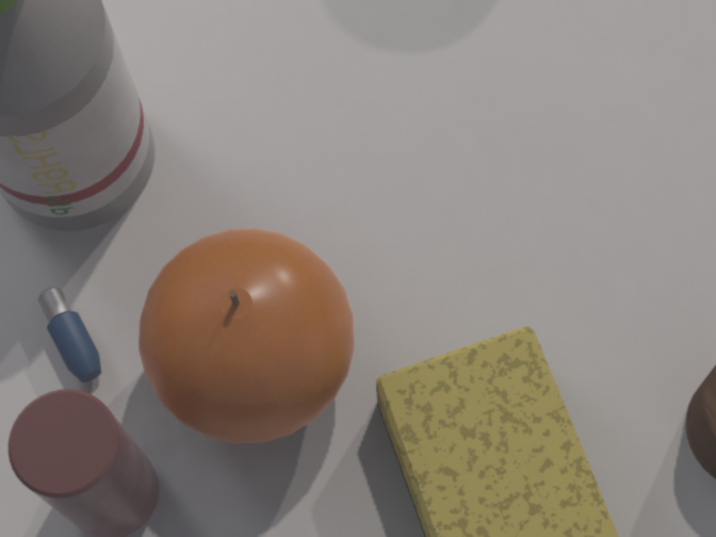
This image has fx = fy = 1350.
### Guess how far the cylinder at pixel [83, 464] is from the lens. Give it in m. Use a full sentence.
Along the camera's viewing axis, the cylinder at pixel [83, 464] is 0.437 m out.

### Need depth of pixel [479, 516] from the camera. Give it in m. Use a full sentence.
From where the picture was taken, pixel [479, 516] is about 0.479 m away.

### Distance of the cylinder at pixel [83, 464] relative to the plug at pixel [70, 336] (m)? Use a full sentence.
The straight-line distance between the plug at pixel [70, 336] and the cylinder at pixel [83, 464] is 0.098 m.

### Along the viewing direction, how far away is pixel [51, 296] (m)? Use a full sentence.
The estimated depth of pixel [51, 296] from the camera is 0.533 m.

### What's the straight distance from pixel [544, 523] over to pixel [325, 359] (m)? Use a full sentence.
The segment joining pixel [544, 523] and pixel [325, 359] has a length of 0.097 m.

